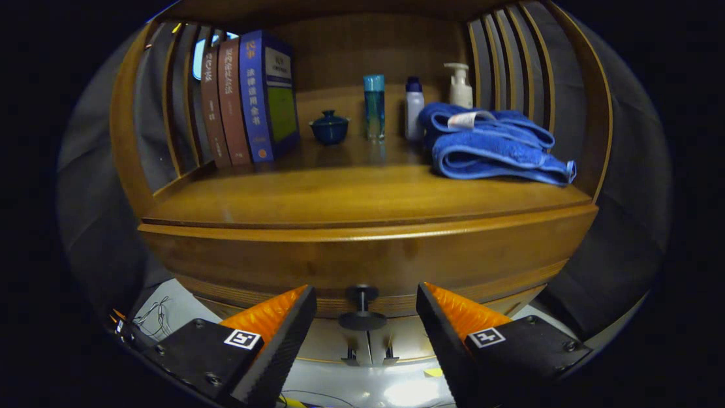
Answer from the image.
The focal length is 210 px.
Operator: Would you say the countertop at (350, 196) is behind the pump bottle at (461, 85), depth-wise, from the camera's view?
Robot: no
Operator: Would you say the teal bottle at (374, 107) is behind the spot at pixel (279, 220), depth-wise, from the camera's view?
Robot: yes
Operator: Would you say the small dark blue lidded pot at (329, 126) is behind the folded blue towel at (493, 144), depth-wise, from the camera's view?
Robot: yes
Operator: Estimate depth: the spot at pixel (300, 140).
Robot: The spot at pixel (300, 140) sits about 43.4 cm away.
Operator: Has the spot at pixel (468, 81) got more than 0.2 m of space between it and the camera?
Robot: yes
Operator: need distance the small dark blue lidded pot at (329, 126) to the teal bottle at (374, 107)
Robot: ~8.6 cm
